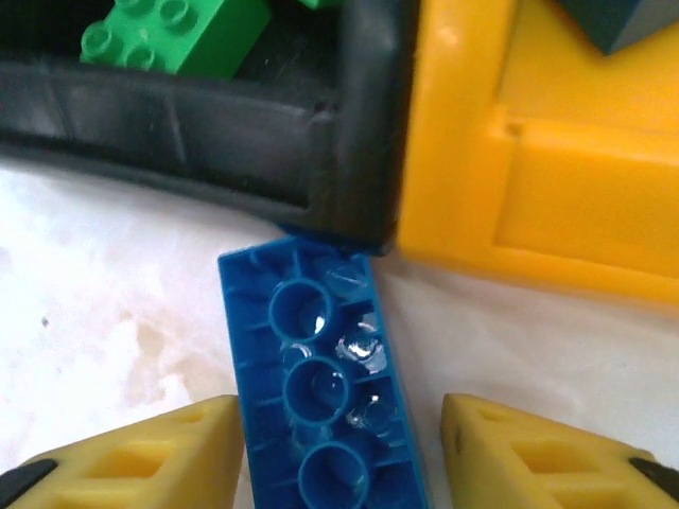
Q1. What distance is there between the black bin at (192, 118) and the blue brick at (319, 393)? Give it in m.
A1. Around 0.061 meters

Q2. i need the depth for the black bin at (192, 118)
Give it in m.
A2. Around 0.076 meters

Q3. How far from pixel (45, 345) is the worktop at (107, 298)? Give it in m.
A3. Around 0.023 meters

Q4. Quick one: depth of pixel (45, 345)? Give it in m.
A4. Around 0.121 meters

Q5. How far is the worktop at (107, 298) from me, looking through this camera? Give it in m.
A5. Around 0.121 meters

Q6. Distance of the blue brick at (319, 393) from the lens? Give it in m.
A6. Around 0.091 meters

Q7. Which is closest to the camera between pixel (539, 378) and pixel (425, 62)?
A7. Pixel (425, 62)

